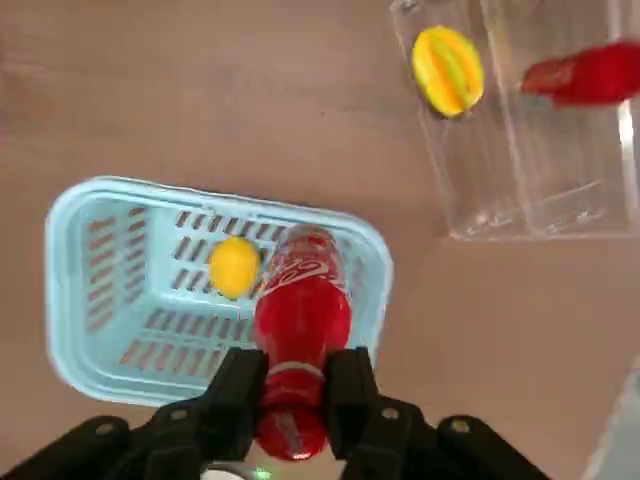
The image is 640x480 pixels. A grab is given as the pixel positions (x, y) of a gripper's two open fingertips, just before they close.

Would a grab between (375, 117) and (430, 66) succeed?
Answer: No

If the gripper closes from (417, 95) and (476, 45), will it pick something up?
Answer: Yes

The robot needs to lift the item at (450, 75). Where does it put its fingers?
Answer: [[413, 93], [479, 47]]

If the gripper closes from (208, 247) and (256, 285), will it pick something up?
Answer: Yes

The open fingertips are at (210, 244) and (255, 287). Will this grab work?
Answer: Yes

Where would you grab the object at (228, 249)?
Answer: [[209, 244], [256, 287]]

